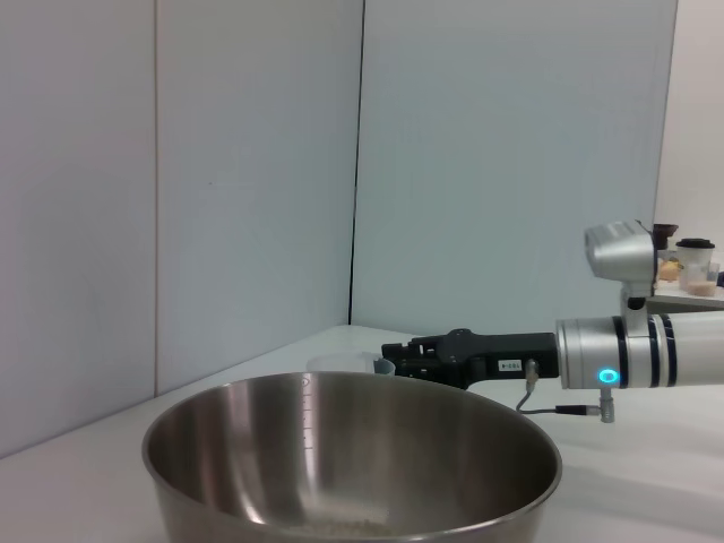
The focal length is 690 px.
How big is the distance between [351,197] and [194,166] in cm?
36.9

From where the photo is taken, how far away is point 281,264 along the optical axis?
0.859 metres

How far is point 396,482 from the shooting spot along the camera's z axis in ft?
1.545

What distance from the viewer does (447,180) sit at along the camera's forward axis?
98.2 centimetres

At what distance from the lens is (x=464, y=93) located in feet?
3.152

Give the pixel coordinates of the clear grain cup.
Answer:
(341, 362)

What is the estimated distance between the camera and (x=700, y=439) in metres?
0.638

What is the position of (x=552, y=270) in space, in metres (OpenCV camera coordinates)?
(0.264, -0.005, 0.923)

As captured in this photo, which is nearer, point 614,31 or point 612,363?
point 612,363

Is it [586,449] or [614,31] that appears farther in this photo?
[614,31]

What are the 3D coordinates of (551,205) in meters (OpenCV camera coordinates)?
(0.261, -0.092, 0.917)

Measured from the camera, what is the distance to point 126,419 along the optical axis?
0.613 metres

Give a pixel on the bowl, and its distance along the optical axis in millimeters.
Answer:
(352,454), 481 millimeters

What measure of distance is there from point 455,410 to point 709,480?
0.240m

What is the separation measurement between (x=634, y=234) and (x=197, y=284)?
422mm

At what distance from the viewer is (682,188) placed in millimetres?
2715

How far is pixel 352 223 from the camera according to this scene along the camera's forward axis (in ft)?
3.412

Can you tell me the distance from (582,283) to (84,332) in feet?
2.027

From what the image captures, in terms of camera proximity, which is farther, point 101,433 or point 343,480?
point 101,433
